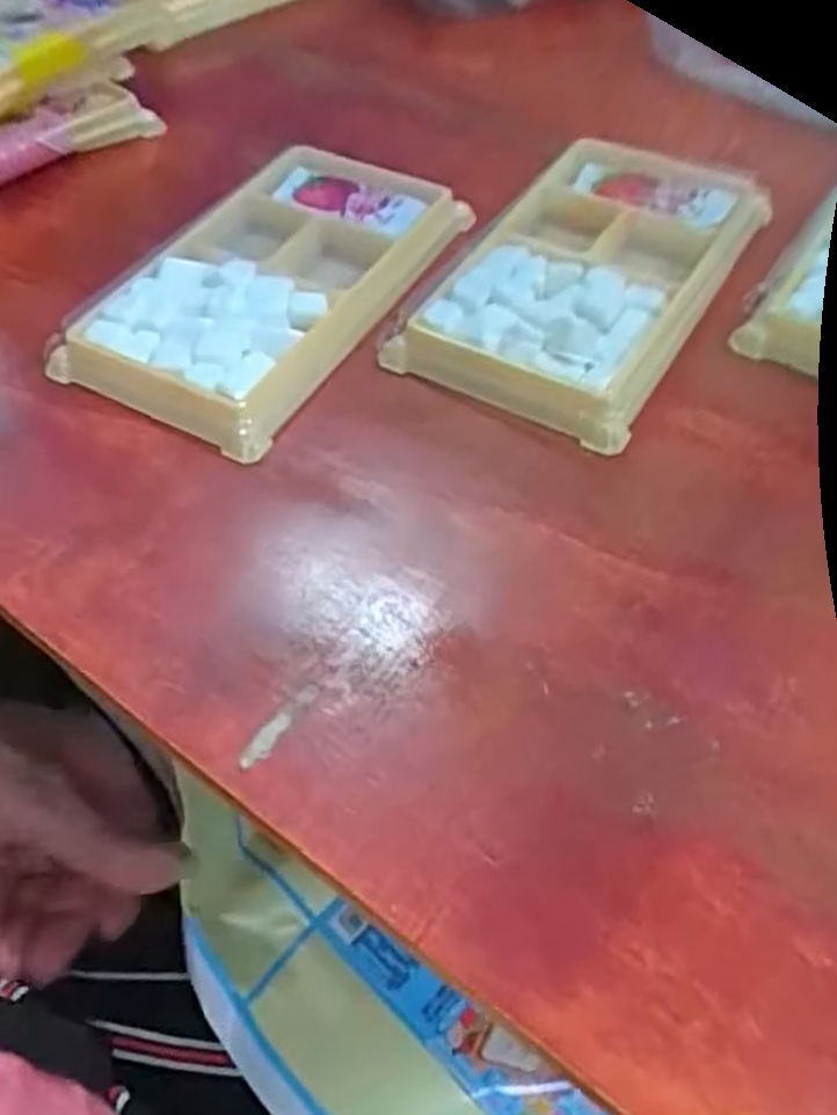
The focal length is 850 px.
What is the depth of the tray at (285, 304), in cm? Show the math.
Endpoints: (44, 372), (474, 215)
Physical size ≈ 15.3 cm
Apparent size = √((474 - 44)² + (372 - 215)²) = 458 px
Distance from the camera = focal length × physical size / apparent size = 850 × 15.3 / 458 = 28.4 cm
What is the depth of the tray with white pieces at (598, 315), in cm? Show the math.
Endpoints: (379, 364), (768, 194)
Physical size ≈ 14.0 cm
Apparent size = √((768 - 379)² + (364 - 194)²) = 425 px
Distance from the camera = focal length × physical size / apparent size = 850 × 14.0 / 425 = 28.0 cm
